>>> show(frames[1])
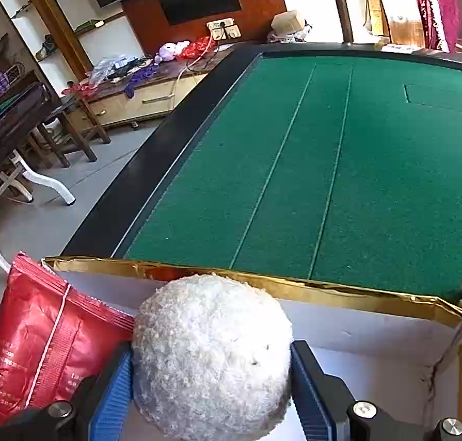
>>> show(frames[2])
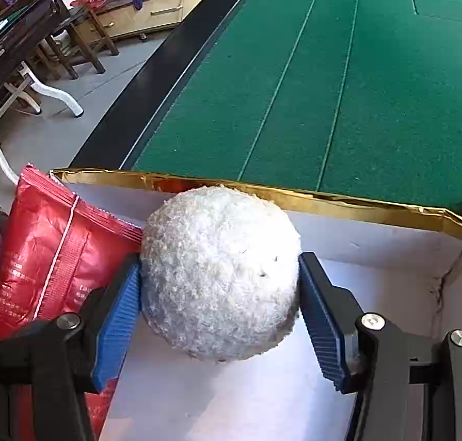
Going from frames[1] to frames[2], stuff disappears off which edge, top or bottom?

top

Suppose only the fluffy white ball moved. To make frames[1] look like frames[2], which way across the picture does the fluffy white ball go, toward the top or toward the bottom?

toward the top

